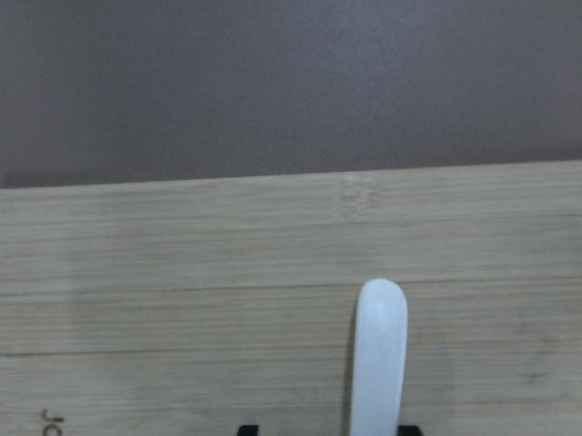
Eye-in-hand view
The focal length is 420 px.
Checking: how far is the white spoon located at (379,362) from my camera right now? Answer: Close to 13.8 cm.
Find the distance between the white spoon located at (379,362) and pixel (240,106). Answer: Close to 11.2 cm.
Camera-to-pixel (267,339) range? Answer: I'd estimate 15.4 cm.
What distance is pixel (46,142) from the camera at? Answer: 17.6 cm.
What's nearer the camera in this picture, pixel (168,133) or pixel (491,335)? Answer: Pixel (491,335).
